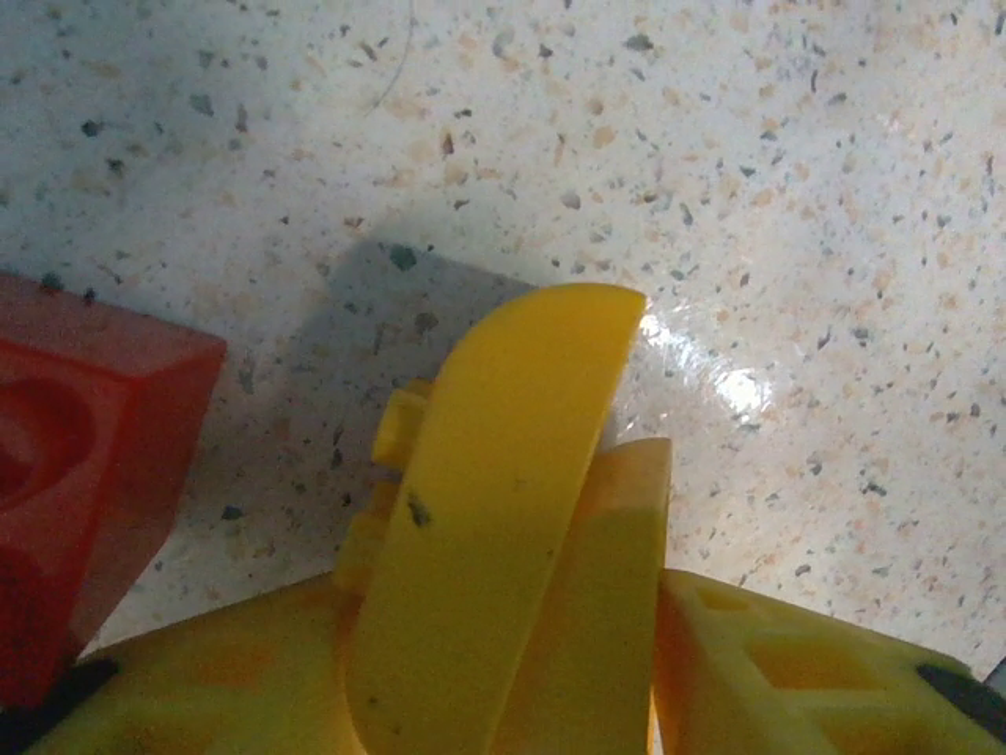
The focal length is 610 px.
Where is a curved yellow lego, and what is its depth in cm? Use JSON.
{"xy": [522, 394], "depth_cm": 6.8}
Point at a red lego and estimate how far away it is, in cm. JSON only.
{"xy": [106, 386], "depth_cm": 5.6}
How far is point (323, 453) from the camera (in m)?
0.09
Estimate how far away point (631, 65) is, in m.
0.10
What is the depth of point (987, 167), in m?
0.11
